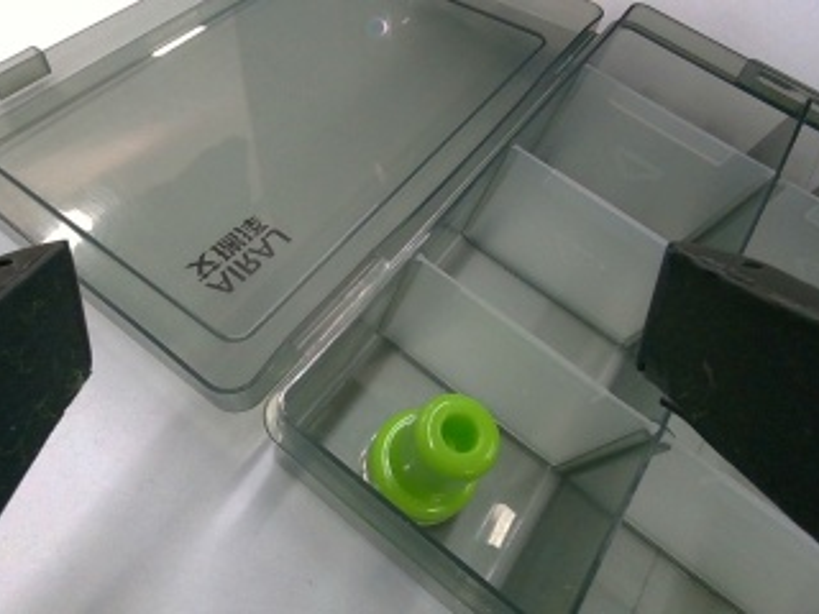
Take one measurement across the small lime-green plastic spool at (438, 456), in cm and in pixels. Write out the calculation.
True size ~ 2.5 cm
Endpoints: (392, 414), (474, 488)
Size in pixels = sqrt((474 - 392)**2 + (488 - 414)**2) = 110 px
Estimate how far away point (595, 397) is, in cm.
11.9
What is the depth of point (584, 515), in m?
0.12
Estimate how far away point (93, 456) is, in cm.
13.5
